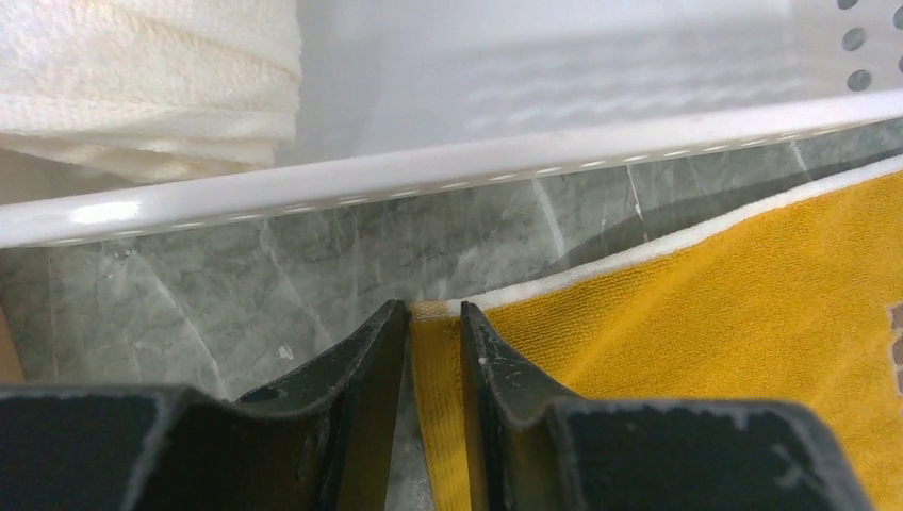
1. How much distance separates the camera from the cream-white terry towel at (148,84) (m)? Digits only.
0.091
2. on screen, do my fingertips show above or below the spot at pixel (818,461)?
Above
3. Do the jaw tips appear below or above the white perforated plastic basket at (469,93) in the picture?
Below
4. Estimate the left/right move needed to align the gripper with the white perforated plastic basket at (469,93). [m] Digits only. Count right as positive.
0.012
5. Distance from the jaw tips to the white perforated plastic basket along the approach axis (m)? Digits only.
0.062
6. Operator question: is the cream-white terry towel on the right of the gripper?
No
